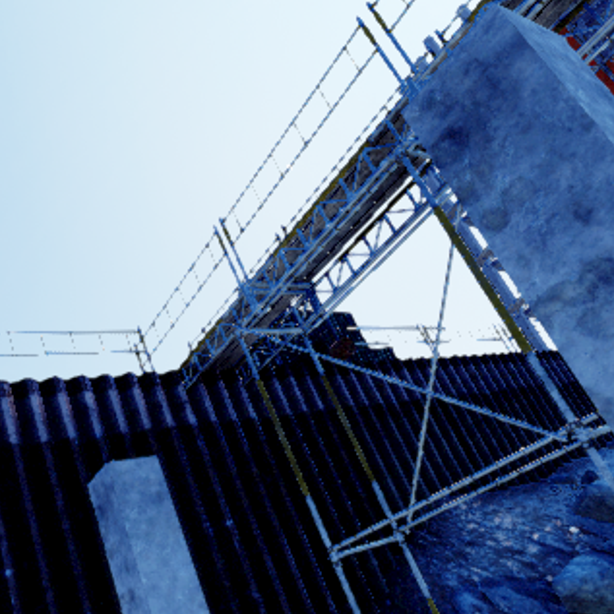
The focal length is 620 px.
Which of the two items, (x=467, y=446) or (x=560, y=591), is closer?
(x=560, y=591)

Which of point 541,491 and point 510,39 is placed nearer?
point 510,39

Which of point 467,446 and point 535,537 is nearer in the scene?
point 535,537

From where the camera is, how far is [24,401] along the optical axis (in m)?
9.82

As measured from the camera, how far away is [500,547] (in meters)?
13.0

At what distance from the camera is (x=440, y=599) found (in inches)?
456

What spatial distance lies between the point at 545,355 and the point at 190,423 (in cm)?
1449

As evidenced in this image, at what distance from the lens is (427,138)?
11.2ft

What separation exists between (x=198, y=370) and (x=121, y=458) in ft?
9.44

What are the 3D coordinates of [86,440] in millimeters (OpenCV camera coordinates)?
(-3872, 2356, 10149)

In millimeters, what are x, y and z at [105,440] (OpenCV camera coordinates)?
(-3573, 2383, 10314)

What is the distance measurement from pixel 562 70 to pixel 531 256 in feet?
2.70

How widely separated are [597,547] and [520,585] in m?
2.26

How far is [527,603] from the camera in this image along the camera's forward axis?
1121 cm

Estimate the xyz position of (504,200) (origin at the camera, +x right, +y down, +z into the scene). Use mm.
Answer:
(853, -450, 3103)

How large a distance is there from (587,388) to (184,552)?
4485mm

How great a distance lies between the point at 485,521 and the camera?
13.9 meters

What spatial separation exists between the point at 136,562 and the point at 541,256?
179 inches

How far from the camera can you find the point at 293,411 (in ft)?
44.9

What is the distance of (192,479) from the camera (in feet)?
35.7

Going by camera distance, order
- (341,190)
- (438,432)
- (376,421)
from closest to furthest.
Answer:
(341,190) < (376,421) < (438,432)

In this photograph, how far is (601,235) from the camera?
281 centimetres

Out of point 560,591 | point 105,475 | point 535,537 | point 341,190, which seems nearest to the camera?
point 105,475
